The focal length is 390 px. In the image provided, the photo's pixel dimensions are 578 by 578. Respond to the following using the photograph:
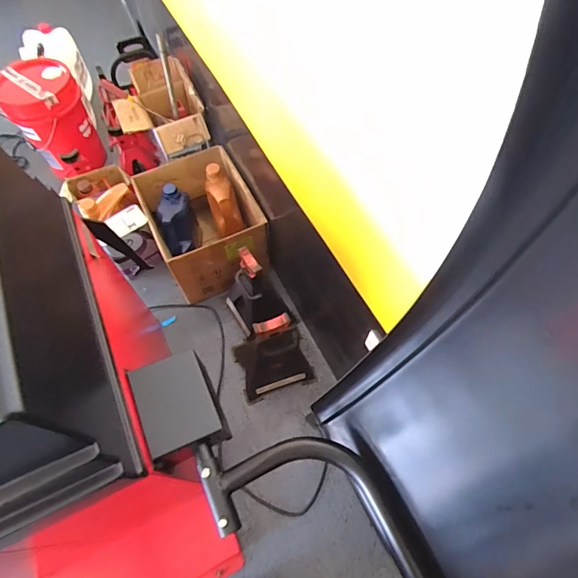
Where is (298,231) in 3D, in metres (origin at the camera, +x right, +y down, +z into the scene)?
(0.030, -0.176, 1.200)

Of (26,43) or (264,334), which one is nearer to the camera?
(264,334)

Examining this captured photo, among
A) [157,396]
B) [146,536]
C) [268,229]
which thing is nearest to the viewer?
[157,396]

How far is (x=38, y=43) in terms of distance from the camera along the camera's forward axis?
164.0cm

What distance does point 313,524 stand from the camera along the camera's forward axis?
3.785ft

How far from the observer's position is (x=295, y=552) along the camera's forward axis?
44.11 inches

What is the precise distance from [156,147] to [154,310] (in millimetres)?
770

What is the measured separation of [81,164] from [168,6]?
0.64m

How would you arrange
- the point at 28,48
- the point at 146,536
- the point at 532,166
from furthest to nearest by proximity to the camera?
the point at 28,48 > the point at 146,536 > the point at 532,166

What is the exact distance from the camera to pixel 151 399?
0.71m

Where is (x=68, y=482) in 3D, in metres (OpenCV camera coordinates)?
(-0.297, 0.259, 0.527)

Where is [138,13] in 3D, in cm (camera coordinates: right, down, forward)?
(-77.7, -141.8, 202.1)

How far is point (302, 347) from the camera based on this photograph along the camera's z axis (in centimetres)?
137.4

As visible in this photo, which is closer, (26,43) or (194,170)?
(194,170)

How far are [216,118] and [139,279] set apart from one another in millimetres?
675

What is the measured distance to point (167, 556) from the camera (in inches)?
41.86

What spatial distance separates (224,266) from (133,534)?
817 mm

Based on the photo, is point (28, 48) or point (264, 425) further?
point (28, 48)

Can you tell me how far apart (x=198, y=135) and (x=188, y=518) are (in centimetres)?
125.5

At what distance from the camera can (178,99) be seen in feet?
4.74

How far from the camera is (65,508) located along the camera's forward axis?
1.766ft

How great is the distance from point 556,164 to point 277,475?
3.795 feet

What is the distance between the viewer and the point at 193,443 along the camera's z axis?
0.69 metres
